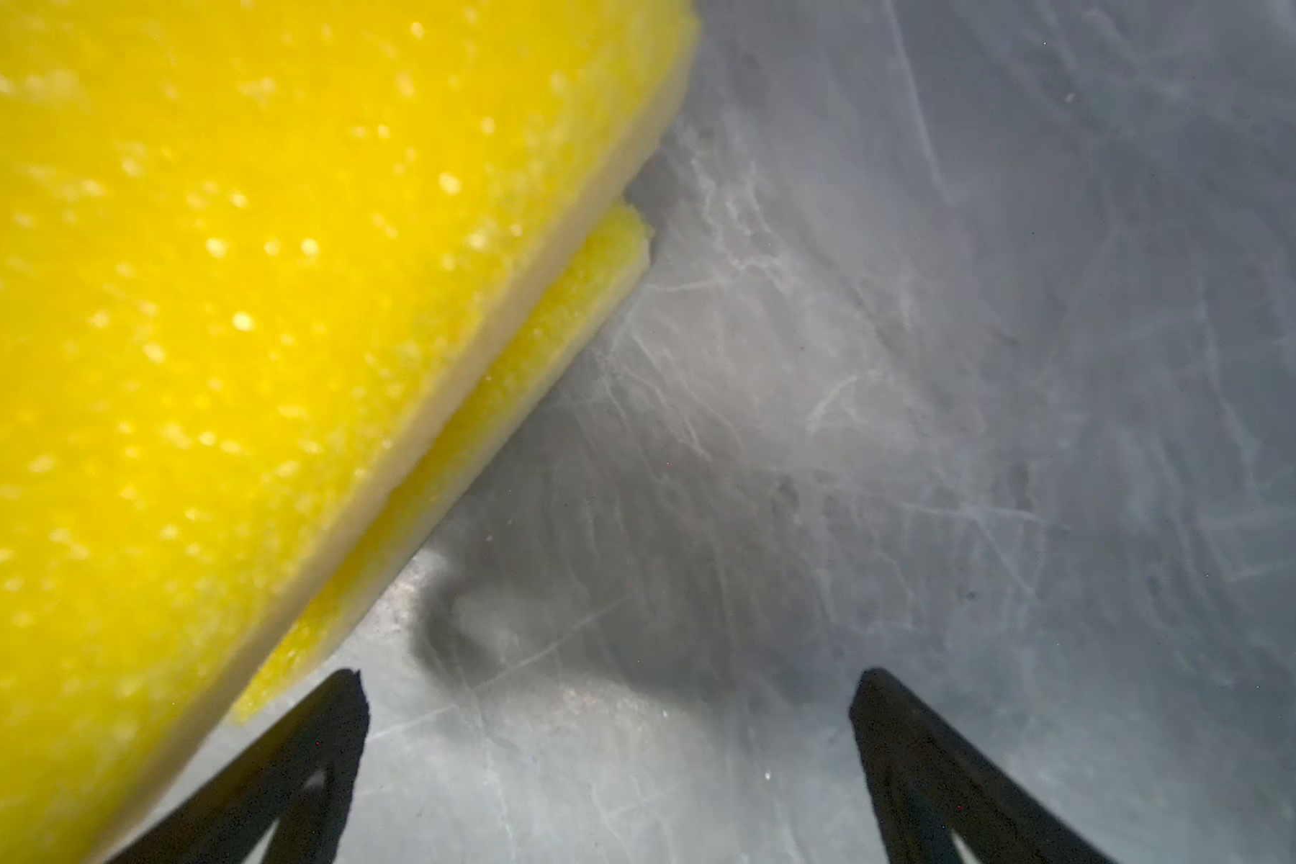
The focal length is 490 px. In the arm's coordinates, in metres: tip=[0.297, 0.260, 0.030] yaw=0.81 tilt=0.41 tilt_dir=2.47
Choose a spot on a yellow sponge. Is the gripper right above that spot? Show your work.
Yellow sponge: pixel (269, 208)
Spot straight below the gripper: (613, 649)
Error right in the image ~ -0.029 m
Error up in the image ~ 0.071 m
Image right, in the arm's axes = (cos(yaw), sin(yaw)) = (cos(0.81), sin(0.81)) = (0.689, 0.724)
Image up, in the arm's axes = (-sin(yaw), cos(yaw)) = (-0.724, 0.689)
Move = error right * image right + error up * image up = -0.029 * (0.689, 0.724) + 0.071 * (-0.724, 0.689) = (-0.071, 0.028) m
Goal = tip + move = (0.297, 0.260) + (-0.071, 0.028) = (0.226, 0.288) m
Length of the move = sqrt((-0.071)**2 + 0.028**2) = 0.076 m
Lined up (within 0.02 m)? 0.076 >= 0.02, so no
